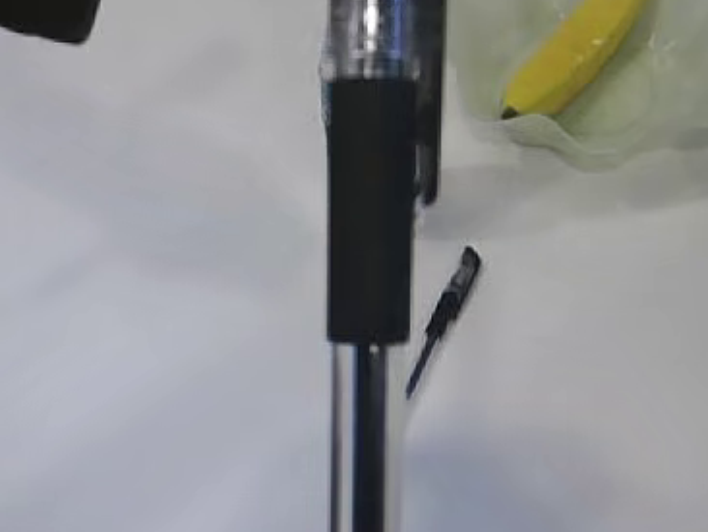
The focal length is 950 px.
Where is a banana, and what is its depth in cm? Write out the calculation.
Pixel: (571, 57)
Edge pixels: (563, 22), (608, 59)
Size in pixels = sqrt((608 - 563)^2 + (59 - 22)^2) = 58 px
Real size: about 3.9 cm
Depth = focal length * real size / size in pixels = 950 * 3.9 / 58 = 63.9 cm
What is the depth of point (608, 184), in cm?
60.5
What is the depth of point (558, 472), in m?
0.493
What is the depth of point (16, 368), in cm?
56.4
